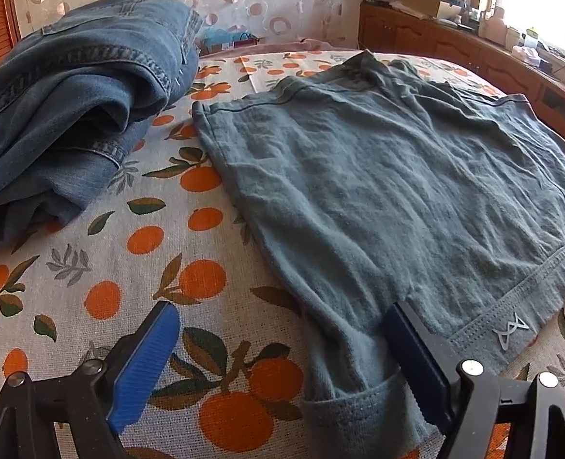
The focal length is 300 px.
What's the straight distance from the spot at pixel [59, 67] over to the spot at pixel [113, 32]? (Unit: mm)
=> 38
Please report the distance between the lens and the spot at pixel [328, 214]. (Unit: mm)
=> 147
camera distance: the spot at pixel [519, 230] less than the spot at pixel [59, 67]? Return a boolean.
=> false
